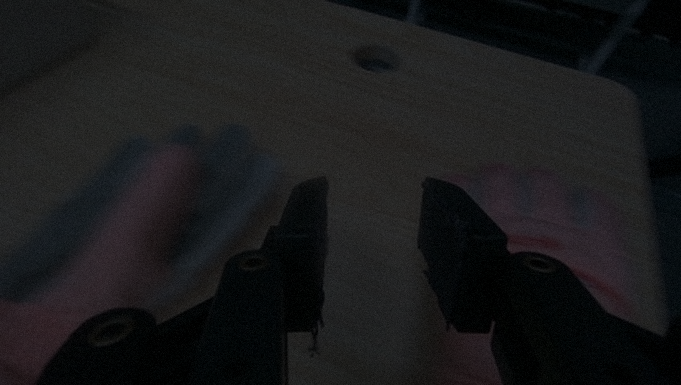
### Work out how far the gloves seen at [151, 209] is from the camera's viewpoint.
17.7cm.

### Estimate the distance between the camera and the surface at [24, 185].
24.0cm.

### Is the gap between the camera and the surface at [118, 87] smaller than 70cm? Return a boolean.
True

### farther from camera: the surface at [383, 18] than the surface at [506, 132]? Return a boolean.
True

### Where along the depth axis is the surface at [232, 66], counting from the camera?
33.4cm.

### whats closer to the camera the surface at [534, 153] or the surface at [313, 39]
The surface at [534, 153].

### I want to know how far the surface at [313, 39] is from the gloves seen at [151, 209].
26.7cm.

